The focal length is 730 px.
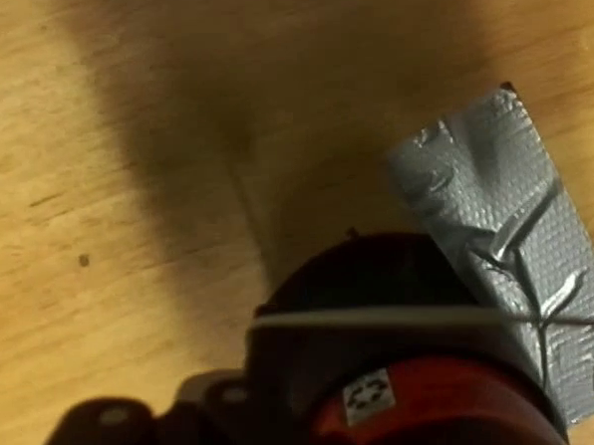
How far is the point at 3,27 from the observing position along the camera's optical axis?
235 mm

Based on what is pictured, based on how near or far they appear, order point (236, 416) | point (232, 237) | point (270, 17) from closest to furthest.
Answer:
point (236, 416) → point (270, 17) → point (232, 237)

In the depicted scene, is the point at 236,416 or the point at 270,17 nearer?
the point at 236,416

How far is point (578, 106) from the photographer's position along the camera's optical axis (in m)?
0.243

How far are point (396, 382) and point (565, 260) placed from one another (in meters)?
0.106

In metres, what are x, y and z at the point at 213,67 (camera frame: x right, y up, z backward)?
(-0.027, 0.050, -0.239)

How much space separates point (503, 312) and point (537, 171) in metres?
0.051

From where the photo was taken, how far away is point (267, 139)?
0.245 m

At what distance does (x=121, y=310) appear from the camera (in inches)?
10.30

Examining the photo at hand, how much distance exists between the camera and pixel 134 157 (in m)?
0.247

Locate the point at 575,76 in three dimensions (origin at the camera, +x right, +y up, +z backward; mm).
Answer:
(92, 48, -241)

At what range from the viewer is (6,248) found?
255 millimetres

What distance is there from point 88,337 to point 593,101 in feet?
0.635

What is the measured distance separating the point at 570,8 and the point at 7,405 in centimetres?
24.1

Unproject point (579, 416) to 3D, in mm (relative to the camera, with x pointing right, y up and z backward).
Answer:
(108, -74, -275)

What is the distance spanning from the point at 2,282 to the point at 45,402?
0.048 m

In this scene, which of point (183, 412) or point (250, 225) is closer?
point (183, 412)

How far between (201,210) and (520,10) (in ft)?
0.406

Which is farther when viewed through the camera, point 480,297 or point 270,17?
point 480,297

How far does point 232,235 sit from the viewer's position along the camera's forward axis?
0.835 ft

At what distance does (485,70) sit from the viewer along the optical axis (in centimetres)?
24.0

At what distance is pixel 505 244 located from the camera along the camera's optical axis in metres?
0.255

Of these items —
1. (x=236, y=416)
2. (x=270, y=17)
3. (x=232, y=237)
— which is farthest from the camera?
(x=232, y=237)
